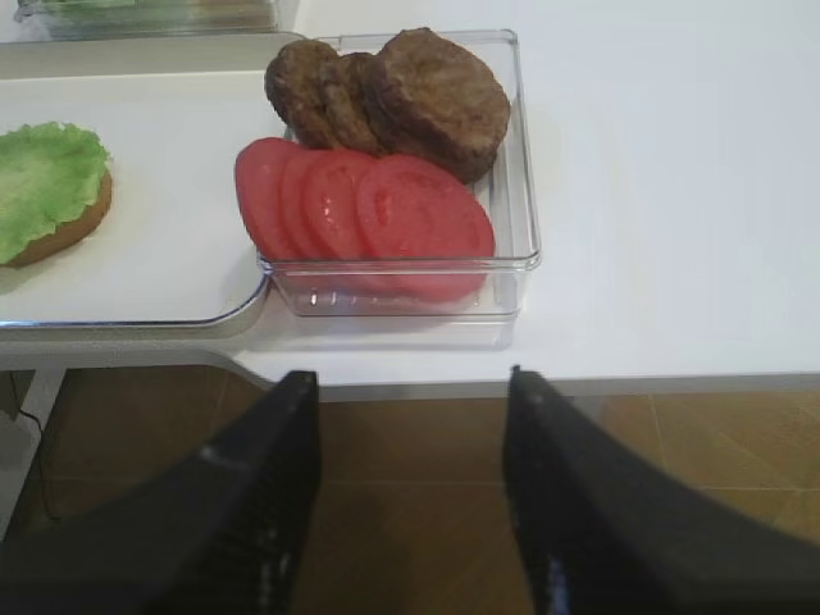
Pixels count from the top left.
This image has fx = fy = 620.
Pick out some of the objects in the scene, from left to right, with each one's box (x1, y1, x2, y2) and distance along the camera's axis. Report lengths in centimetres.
- white cutting board: [0, 70, 284, 323]; 36.4 cm
- green lettuce leaf: [0, 123, 109, 265]; 37.7 cm
- red tomato slice: [234, 137, 302, 260]; 30.3 cm
- clear plastic container: [260, 31, 541, 320]; 31.0 cm
- brown meat patty: [265, 40, 340, 149]; 34.8 cm
- red tomato slice: [279, 150, 331, 260]; 30.3 cm
- red tomato slice: [302, 150, 375, 260]; 32.0 cm
- brown meat patty: [319, 53, 386, 156]; 35.3 cm
- red tomato slice: [356, 155, 495, 302]; 32.7 cm
- brown meat patty: [361, 72, 496, 183]; 34.4 cm
- brown meat patty: [366, 28, 510, 181]; 35.8 cm

